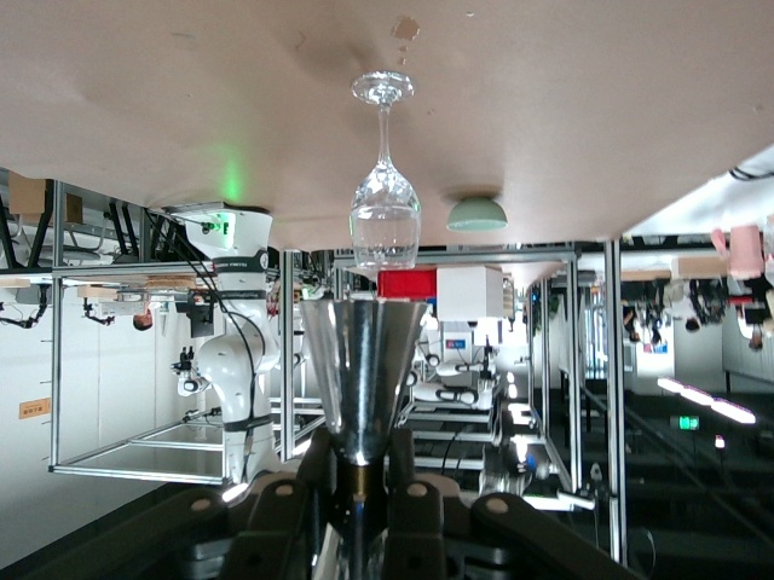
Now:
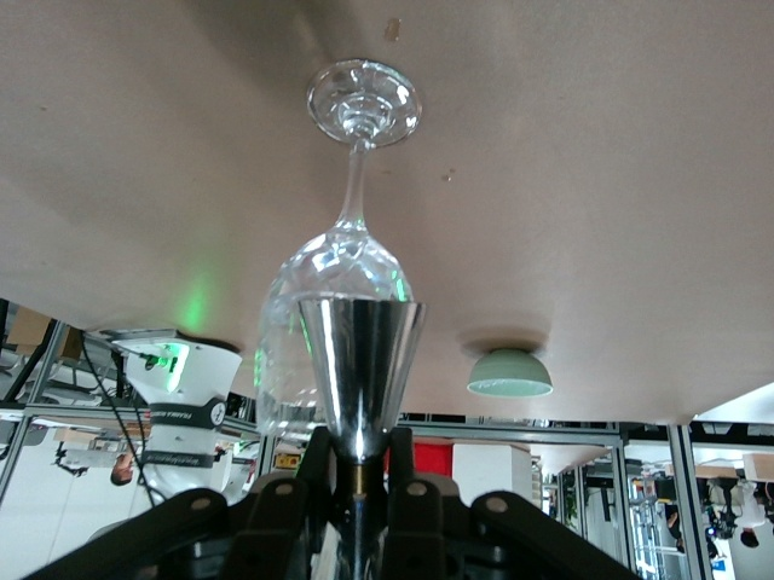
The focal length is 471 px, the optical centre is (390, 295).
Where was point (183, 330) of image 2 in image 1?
[228, 201]
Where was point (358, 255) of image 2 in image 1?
[392, 183]
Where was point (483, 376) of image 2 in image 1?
[457, 218]
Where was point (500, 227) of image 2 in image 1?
[464, 133]
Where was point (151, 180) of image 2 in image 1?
[243, 122]
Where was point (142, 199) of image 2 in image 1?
[232, 132]
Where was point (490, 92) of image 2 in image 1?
[454, 80]
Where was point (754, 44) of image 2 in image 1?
[584, 60]
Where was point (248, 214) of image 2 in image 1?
[301, 135]
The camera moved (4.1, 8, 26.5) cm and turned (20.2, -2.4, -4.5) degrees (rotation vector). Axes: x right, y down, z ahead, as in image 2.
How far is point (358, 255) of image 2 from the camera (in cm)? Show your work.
Same point in image 1: (392, 183)
Lens distortion: small
Without the rotation = (392, 183) rotated by (-20.2, 2.4, 4.5) degrees = (414, 352)
Parallax in y = 352 − 255 = 97 px
Pixels from centre = 352 − 295 = 57 px
Depth = (focal length × move down − pixels from centre × move ahead) ÷ parallax = (471 × 8 − 57 × 26.5) ÷ 97 = (3768 − 1510.5) ÷ 97 = 2257.5 ÷ 97 = 23.3 cm
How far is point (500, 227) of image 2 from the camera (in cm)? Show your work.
Same point in image 1: (464, 133)
Lens distortion: small
Without the rotation = (464, 133) rotated by (-20.2, 2.4, 4.5) degrees = (486, 311)
Parallax in y = 311 − 227 = 84 px
Pixels from centre = 311 − 295 = 16 px
Depth = (focal length × move down − pixels from centre × move ahead) ÷ parallax = (471 × 8 − 16 × 26.5) ÷ 84 = (3768 − 424) ÷ 84 = 3344 ÷ 84 = 39.8 cm
